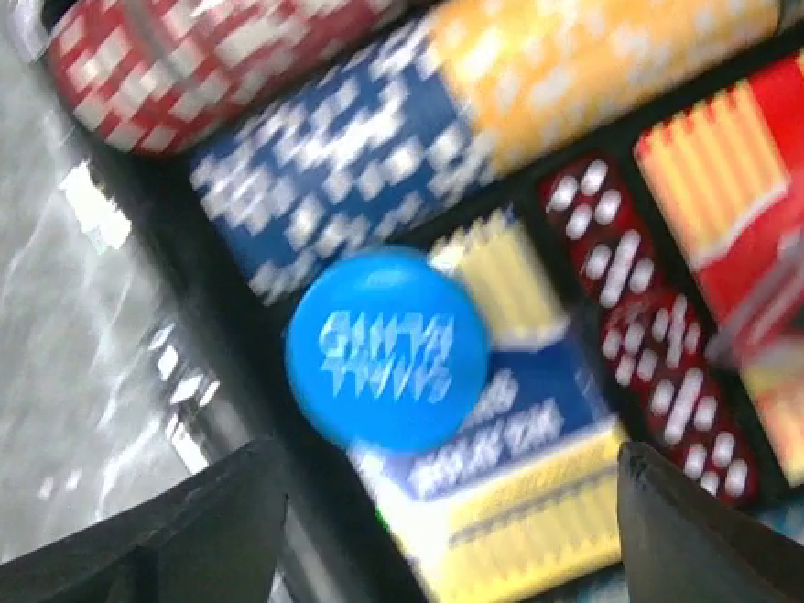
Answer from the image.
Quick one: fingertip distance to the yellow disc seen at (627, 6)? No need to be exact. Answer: 98 millimetres
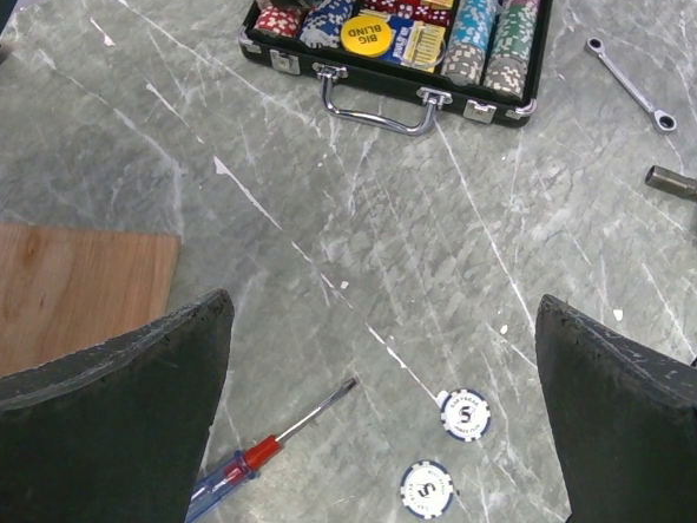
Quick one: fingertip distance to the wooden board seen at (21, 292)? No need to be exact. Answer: 393 millimetres
